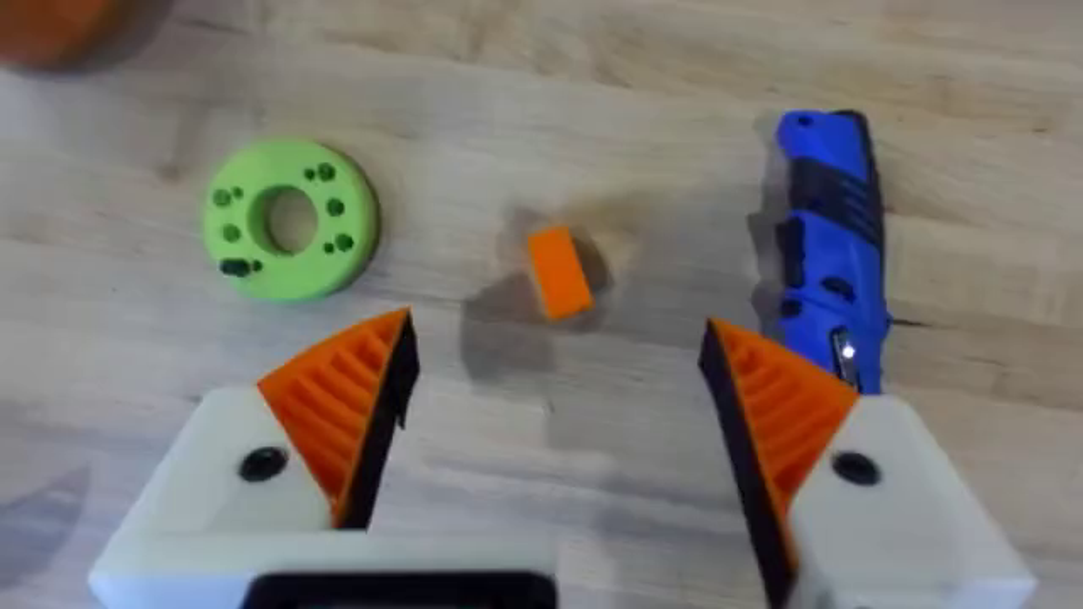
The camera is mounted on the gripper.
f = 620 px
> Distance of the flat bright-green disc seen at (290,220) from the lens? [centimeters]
34.4 cm, roughly.
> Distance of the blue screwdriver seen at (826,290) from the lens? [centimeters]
30.8 cm, roughly.
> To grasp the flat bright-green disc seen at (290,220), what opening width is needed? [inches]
That'd be about 3.6 in.
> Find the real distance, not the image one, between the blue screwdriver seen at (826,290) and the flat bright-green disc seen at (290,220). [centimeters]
Roughly 28.7 cm.
